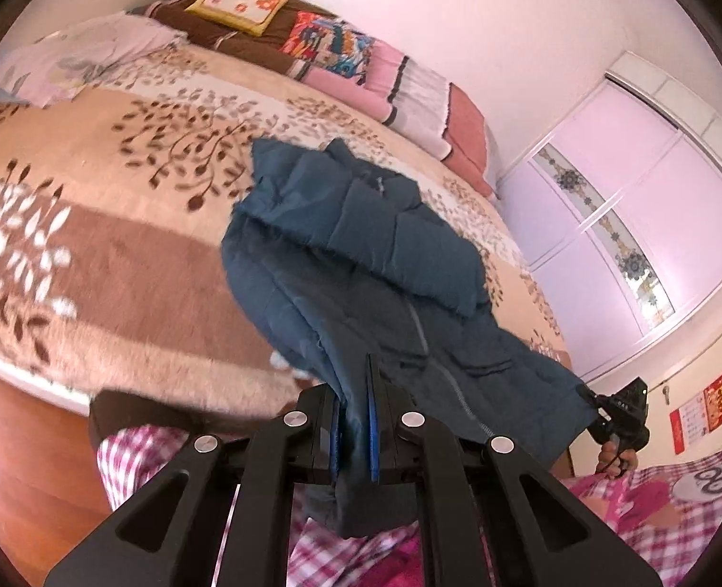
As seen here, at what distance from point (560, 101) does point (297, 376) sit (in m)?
2.536

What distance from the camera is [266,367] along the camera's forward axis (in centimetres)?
27.6

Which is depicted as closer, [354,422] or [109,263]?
[354,422]

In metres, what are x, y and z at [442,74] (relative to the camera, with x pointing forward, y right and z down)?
(1.298, 0.485, -1.283)

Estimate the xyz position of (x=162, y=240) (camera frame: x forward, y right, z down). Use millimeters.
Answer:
(261, -217, -58)

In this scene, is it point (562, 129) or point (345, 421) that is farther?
point (562, 129)

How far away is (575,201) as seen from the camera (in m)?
1.535

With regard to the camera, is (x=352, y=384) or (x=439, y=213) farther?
(x=439, y=213)

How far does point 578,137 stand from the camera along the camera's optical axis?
1.508 meters

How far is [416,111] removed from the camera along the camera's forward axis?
114.2cm

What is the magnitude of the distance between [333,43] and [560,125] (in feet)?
6.368

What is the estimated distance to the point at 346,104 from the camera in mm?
931

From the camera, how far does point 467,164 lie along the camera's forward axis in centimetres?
129.5

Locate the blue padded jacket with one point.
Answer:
[358,255]

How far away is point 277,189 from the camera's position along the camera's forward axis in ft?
0.546

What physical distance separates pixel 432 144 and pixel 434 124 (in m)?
0.172

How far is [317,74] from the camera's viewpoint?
824 mm

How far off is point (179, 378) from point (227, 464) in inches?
8.01
